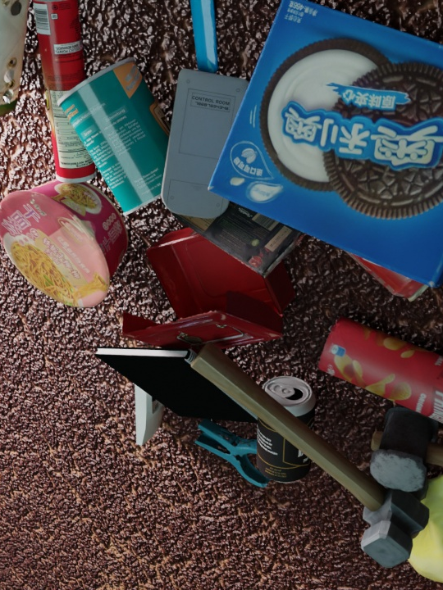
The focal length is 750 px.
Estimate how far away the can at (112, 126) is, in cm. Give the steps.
Edge pixels: (91, 76), (159, 197)
True span ≈ 15.7 cm
Apparent span = √((159 − 91)² + (197 − 76)²) = 139 px
Distance from the camera = focal length × true span ÷ apparent span = 750 × 15.7 ÷ 139 = 84.7 cm
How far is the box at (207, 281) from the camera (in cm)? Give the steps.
Edge pixels: (122, 318), (282, 318)
True span ≈ 19.0 cm
Apparent span = 282 − 122 = 160 px
Distance from the camera = focal length × true span ÷ apparent span = 750 × 19.0 ÷ 160 = 89.1 cm
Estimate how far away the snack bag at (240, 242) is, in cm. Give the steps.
Edge pixels: (176, 214), (268, 273)
True span ≈ 11.9 cm
Apparent span = √((268 − 176)² + (273 − 214)²) = 109 px
Distance from the camera = focal length × true span ÷ apparent span = 750 × 11.9 ÷ 109 = 81.9 cm
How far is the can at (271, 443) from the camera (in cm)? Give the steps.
Edge pixels: (289, 375), (281, 482)
True span ≈ 13.6 cm
Apparent span = √((289 − 281)² + (482 − 375)²) = 107 px
Distance from the camera = focal length × true span ÷ apparent span = 750 × 13.6 ÷ 107 = 95.3 cm
